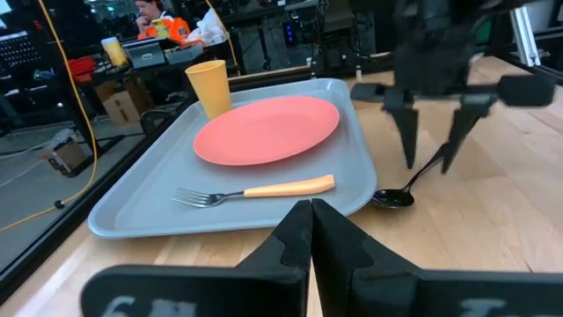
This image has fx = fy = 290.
Out of pixel (34, 213) and pixel (213, 151), which one is the farther away? Answer in JSON. -> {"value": "pixel (34, 213)"}
Tell me the distance from the viewpoint to pixel (61, 201). Report lengths in cm. No need to be exact. Answer in JSON. -> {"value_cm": 215}
What is the Euclidean distance between pixel (3, 169) and pixel (34, 213) (cm)? No need to be exact. Answer in JSON. -> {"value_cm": 138}
What's the distance from my viewpoint to pixel (3, 169) (cm)? No need to be exact. Answer in JSON. -> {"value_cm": 292}
Of pixel (62, 94) and pixel (110, 109), which has the smaller depth? Answer in JSON. -> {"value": "pixel (62, 94)"}
Depth of pixel (351, 125) from the viewer (cm)? No need to be exact. Answer in JSON. -> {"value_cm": 42}
